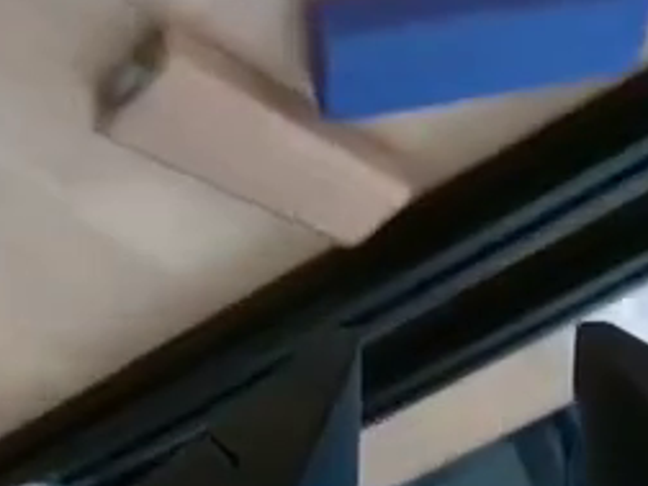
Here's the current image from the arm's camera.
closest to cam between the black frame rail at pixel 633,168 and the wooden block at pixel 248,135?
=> The wooden block
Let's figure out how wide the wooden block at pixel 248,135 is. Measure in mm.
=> Approx. 29 mm
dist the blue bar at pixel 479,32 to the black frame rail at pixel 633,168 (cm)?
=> Approx. 7.4 cm
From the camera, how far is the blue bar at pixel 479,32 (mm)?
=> Approx. 177 mm
